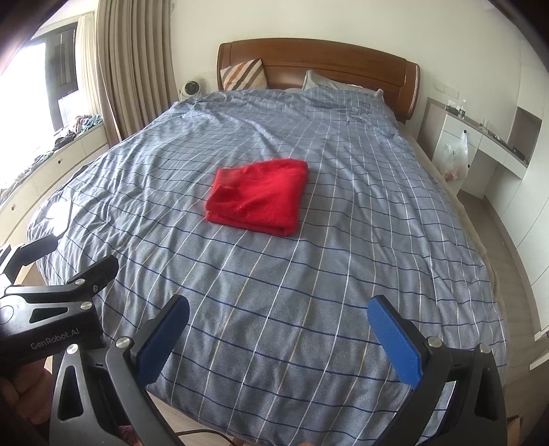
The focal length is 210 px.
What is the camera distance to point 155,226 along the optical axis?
0.38m

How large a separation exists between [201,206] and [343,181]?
1.171 feet

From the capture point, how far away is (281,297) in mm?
290

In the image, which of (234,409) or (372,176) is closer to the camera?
(234,409)

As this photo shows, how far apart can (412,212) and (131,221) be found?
67.0 cm

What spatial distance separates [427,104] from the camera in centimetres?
126.2

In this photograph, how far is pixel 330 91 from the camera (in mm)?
1222

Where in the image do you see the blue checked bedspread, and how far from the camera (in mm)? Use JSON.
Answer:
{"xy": [343, 257], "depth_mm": 349}

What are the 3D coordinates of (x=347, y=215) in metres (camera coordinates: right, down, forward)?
(0.146, -0.044, 0.431)

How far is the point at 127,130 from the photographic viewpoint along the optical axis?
4.712ft

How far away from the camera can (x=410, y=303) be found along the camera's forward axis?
29.8cm

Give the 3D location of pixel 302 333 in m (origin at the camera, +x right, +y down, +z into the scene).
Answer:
(0.032, 0.129, 0.257)

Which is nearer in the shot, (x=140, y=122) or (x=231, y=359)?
(x=231, y=359)

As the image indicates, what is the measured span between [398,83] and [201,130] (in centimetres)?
158.0

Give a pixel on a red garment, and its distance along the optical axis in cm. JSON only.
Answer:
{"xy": [259, 197], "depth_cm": 39.7}

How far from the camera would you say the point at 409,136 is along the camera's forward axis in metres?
1.13

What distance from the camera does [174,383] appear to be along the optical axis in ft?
0.73

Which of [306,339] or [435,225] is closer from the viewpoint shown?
[306,339]

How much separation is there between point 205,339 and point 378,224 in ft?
1.30
